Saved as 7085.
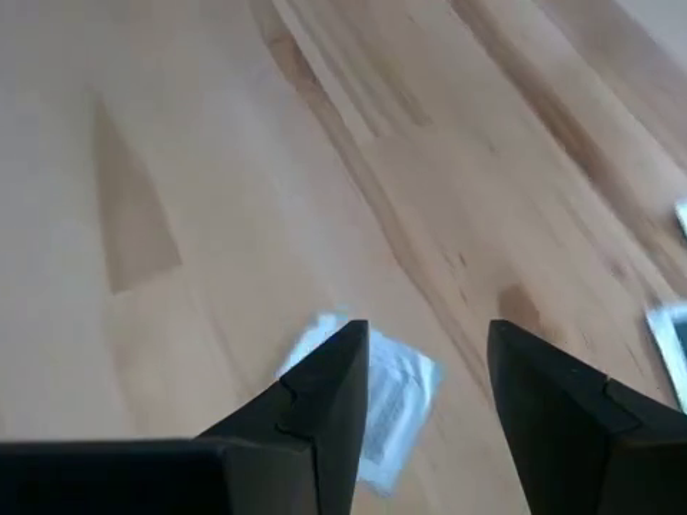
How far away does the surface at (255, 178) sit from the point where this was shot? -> roughly 0.220 m
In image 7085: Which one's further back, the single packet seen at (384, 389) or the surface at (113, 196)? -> the surface at (113, 196)
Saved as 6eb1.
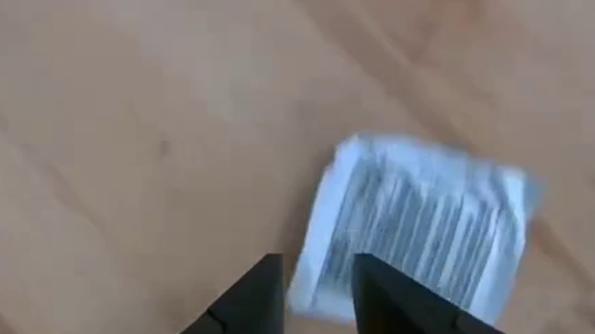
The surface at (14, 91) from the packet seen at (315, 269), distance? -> roughly 0.097 m
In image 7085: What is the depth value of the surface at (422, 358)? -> roughly 0.180 m
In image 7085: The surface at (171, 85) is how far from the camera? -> roughly 0.245 m
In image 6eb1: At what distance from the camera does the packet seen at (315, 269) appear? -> roughly 0.117 m
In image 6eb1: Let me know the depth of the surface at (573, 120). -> roughly 0.117 m
